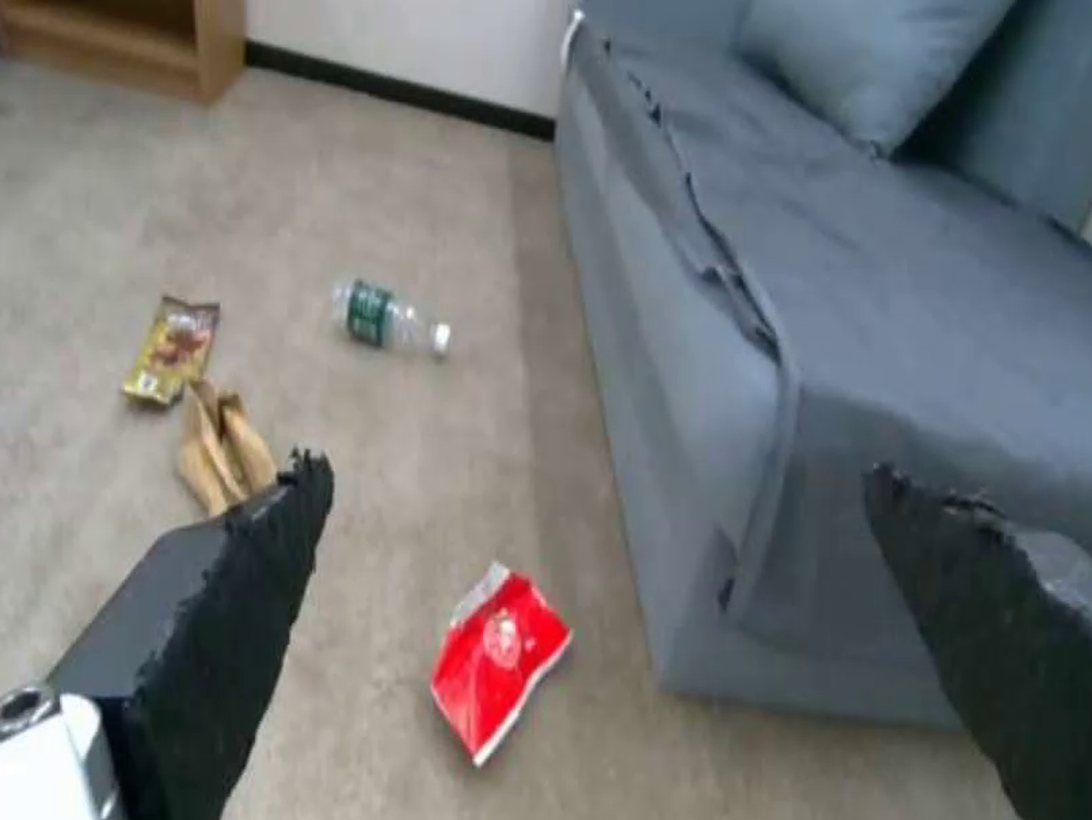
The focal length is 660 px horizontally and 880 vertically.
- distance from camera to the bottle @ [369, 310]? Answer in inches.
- 37.1 in.
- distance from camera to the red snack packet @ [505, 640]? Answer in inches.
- 24.6 in.
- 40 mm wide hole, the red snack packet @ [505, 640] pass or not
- No.
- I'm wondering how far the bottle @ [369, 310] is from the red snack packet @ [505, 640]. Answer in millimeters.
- 488 mm.
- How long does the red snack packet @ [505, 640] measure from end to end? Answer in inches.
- 5.5 in.
